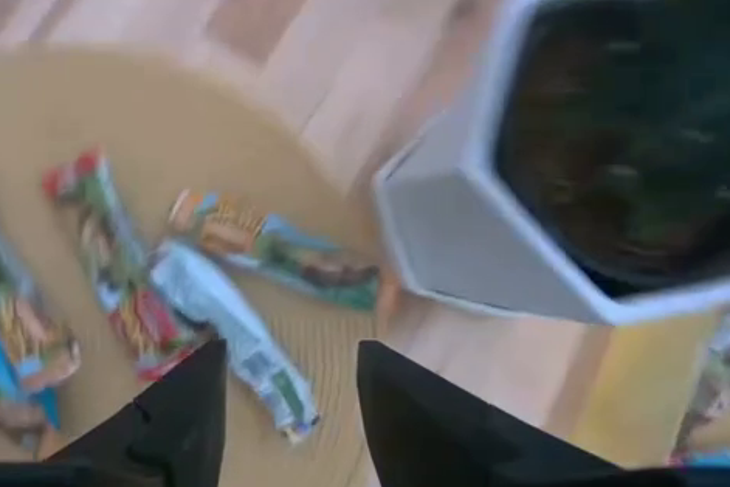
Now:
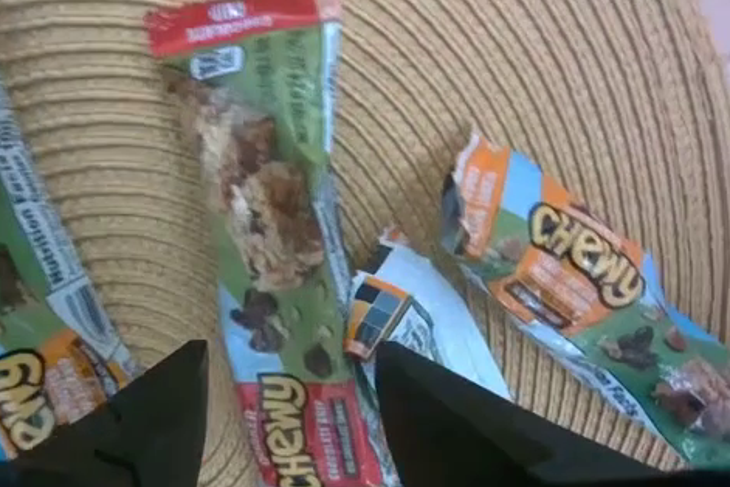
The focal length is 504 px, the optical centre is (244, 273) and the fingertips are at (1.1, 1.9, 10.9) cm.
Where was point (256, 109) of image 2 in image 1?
[83, 198]
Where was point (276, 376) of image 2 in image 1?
[122, 300]
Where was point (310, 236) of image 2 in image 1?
[111, 237]
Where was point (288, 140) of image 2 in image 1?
[97, 205]
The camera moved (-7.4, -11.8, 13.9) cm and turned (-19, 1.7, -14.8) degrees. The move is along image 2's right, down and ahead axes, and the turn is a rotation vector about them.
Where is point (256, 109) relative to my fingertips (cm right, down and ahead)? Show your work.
Match in image 1: (83, 198)
Lens distortion: small
With the camera's turn undone = (83, 198) rotated by (19, -1.7, 14.8) degrees = (96, -38)
Shift in x = 96 - 256 = -160 px
Pixels from centre = 96 - 244 = -148 px
Depth = (focal length * move right - pixels from centre * move ahead) / shift = (504 * (-7.4) - (-148) * 13.9) / (-160) = (-3729.6 - (-2057.2)) / (-160) = -1672.4 / (-160) = 10.5 cm
Right of the camera = (x - centre x) * depth / focal length = (256 - 244) * 10.5 / 504 = 0.2 cm
Down from the camera = (y - centre y) * depth / focal length = (109 - 273) * 10.5 / 504 = -3.4 cm
Offset = (right, down, depth) - fingertips = (0.2, -3.4, 10.5) - (1.1, 1.9, 10.9) = (-0.9, -5.3, -0.4) cm
If I closed now, would that point be between the fingertips? no
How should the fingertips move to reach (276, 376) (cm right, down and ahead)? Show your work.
Match in image 1: (122, 300)
Lens distortion: small
With the camera's turn undone = (122, 300) rotated by (19, -1.7, 14.8) degrees = (119, 94)
Shift in y = 94 - 376 = -282 px
Pixels from centre = 94 - 273 = -179 px
Depth = (focal length * move down - pixels from centre * move ahead) / shift = (504 * (-11.8) - (-179) * 13.9) / (-282) = (-5947.2 - (-2488.1)) / (-282) = -3459.1 / (-282) = 12.3 cm
Right of the camera = (x - centre x) * depth / focal length = (276 - 244) * 12.3 / 504 = 0.8 cm
Down from the camera = (y - centre y) * depth / focal length = (376 - 273) * 12.3 / 504 = 2.5 cm
Offset = (right, down, depth) - fingertips = (0.8, 2.5, 12.3) - (1.1, 1.9, 10.9) = (-0.3, 0.6, 1.4) cm
If I closed now, would that point be between the fingertips? maybe
